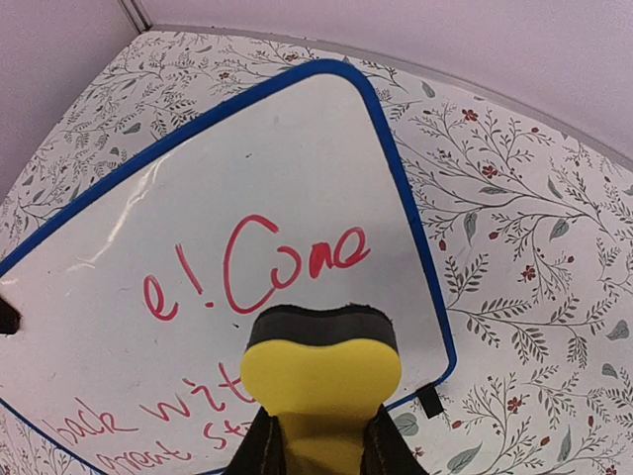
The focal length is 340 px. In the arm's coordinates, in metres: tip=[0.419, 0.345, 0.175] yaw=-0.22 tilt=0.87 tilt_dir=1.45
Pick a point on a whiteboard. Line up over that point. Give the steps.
Whiteboard: at (275, 200)
Going straight down, the gripper lands at: (322, 408)
Offset right in the picture ≈ -0.017 m
Offset up in the picture ≈ 0.076 m
Picture right, in the arm's axes = (cos(yaw), sin(yaw)) = (cos(-0.22), sin(-0.22)) = (0.976, -0.218)
Picture up, in the arm's axes = (-sin(yaw), cos(yaw)) = (0.218, 0.976)
Move = offset right × picture right + offset up × picture up = -0.017 × (0.976, -0.218) + 0.076 × (0.218, 0.976) = (0.000, 0.078) m
Target = tip + move = (0.419, 0.345) + (0.000, 0.078) = (0.419, 0.423) m
Distance to move = √(0.000² + 0.078²) = 0.078 m
Lined up before the move (within 0.02 m)? 0.078 ≥ 0.02, so no
